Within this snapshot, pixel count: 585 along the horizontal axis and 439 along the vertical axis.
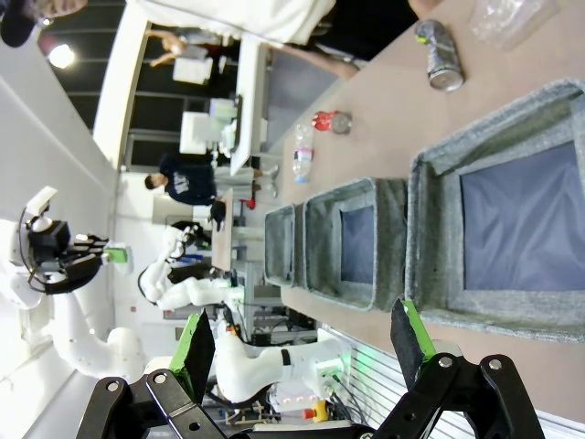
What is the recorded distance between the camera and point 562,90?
8.17 inches

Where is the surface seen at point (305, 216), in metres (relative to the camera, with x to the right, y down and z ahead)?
(0.032, -0.029, 0.762)

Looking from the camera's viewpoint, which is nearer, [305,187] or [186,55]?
[305,187]

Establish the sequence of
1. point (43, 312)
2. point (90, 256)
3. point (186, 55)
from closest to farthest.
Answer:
point (90, 256)
point (43, 312)
point (186, 55)

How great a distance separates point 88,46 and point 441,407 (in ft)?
20.721

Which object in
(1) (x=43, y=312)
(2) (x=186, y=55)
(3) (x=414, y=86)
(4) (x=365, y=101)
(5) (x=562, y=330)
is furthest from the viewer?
(2) (x=186, y=55)

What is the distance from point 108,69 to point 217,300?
15.188ft

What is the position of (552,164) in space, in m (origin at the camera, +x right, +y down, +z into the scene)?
(0.283, -0.070, 0.279)

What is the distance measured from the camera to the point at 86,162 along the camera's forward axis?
12.446 feet

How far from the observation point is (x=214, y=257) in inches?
109.91

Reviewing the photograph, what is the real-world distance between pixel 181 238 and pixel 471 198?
89.42 inches

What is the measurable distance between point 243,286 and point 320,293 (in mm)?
1709

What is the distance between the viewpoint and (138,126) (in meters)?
5.305

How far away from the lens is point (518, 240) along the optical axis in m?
0.327

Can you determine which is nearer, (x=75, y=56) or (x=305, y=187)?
(x=305, y=187)

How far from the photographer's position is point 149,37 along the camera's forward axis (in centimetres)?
477.3

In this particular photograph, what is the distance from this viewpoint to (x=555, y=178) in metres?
0.277

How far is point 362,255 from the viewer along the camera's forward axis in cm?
67.3

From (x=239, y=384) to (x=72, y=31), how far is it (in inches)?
244.45

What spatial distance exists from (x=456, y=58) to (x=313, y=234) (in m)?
0.488

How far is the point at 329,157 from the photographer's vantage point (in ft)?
2.781

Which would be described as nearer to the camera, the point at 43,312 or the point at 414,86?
the point at 414,86

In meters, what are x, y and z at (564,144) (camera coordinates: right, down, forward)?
(0.290, -0.089, 0.261)
